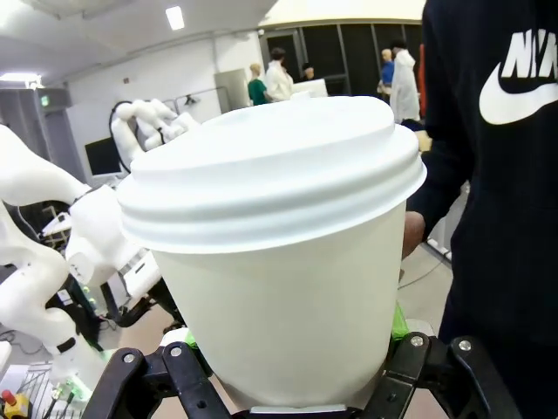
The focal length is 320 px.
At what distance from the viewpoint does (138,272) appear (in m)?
0.416

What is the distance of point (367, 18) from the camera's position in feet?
18.068

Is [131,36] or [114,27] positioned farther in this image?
[131,36]

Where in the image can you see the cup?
(279, 261)

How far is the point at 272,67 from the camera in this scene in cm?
392.1

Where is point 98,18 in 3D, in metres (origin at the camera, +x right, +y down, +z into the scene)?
(-1.932, -2.093, 2.511)

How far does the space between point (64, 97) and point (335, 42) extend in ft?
18.307

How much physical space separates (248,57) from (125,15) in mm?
3232

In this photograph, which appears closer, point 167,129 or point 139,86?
point 167,129

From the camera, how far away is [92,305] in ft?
6.766

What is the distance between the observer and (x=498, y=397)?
0.064 meters

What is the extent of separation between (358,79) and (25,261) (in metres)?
6.612

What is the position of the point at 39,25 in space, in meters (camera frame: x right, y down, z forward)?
(-2.297, -1.815, 1.981)

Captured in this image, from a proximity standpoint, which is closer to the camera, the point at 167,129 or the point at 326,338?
the point at 326,338

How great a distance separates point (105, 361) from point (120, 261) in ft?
1.708

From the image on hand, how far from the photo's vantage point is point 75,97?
5158 mm

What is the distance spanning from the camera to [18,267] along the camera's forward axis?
0.564 m

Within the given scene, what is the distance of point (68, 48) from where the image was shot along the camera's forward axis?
10.394 feet
